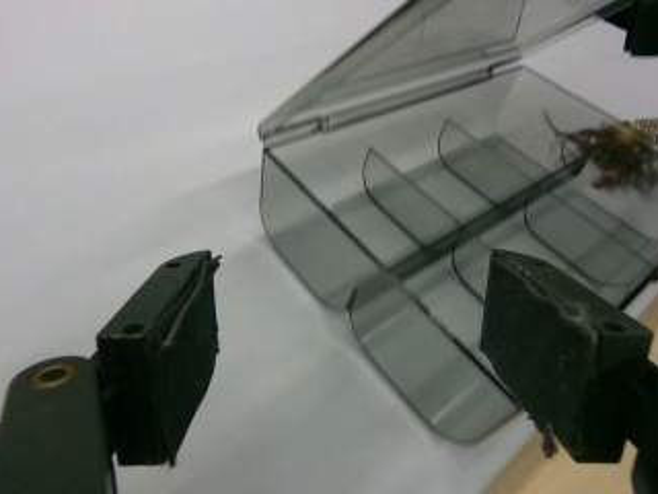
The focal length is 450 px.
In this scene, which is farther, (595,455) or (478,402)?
(478,402)

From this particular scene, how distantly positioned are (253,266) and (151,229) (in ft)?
0.158

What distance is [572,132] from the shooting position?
0.254m

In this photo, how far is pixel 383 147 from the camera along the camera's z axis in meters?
0.220

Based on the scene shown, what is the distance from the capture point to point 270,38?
0.334 metres

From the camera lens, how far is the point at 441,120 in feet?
0.787

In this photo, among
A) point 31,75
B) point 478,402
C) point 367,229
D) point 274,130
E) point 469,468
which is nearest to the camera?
point 478,402

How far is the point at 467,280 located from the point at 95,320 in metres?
0.153

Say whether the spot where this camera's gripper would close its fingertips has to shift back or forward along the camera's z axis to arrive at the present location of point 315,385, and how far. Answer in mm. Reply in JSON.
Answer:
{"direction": "forward", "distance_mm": 46}

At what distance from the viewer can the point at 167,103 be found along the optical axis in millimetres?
254

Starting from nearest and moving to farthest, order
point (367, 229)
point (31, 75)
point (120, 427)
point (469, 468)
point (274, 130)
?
point (120, 427) < point (469, 468) < point (274, 130) < point (367, 229) < point (31, 75)

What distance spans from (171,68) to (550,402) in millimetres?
283

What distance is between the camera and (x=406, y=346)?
14.8 cm

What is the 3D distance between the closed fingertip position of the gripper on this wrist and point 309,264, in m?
0.065

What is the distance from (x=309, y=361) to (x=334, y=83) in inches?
4.11

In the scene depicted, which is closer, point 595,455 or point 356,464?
point 595,455

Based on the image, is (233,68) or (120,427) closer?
(120,427)

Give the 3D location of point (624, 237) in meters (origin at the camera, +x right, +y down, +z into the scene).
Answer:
(0.161, -0.005, 0.247)

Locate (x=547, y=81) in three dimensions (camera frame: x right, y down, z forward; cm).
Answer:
(12.4, -9.4, 25.4)

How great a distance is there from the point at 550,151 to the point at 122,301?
246mm

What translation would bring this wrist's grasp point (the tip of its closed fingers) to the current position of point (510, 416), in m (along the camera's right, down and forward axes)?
(0.043, 0.039, 0.009)

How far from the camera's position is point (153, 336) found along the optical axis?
65 mm

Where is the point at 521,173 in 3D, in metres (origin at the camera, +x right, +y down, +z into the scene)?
(0.097, -0.037, 0.227)

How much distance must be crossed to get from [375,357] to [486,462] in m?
0.051

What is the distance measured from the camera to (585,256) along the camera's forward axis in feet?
0.717

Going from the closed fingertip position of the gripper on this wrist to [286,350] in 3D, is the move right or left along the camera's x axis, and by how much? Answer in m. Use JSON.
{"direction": "left", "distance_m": 0.022}

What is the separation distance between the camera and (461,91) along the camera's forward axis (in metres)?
0.234
